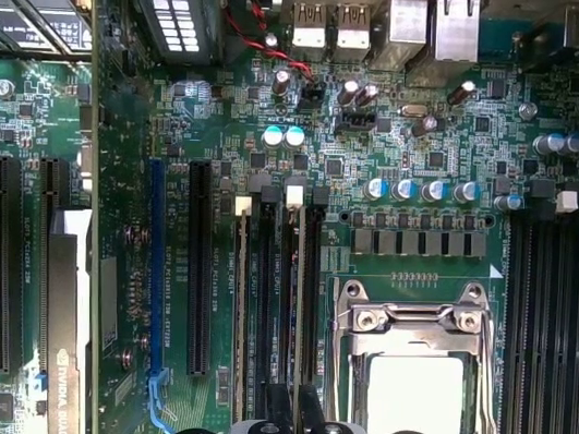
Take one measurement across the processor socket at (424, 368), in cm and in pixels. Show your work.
Real span ≈ 6.7 cm
Opposite edges: (349, 368), (492, 369)
Apparent span = √((492 - 349)² + (369 - 368)²) = 143 px
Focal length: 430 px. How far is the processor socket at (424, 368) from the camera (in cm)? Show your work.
Depth = focal length × real span / apparent span = 430 × 6.7 / 143 = 20.1 cm
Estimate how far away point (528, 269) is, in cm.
19.3
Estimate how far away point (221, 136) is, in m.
0.18
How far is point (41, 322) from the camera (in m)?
0.17
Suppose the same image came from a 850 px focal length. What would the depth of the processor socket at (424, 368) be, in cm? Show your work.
Depth = focal length × real span / apparent span = 850 × 6.7 / 143 = 39.8 cm
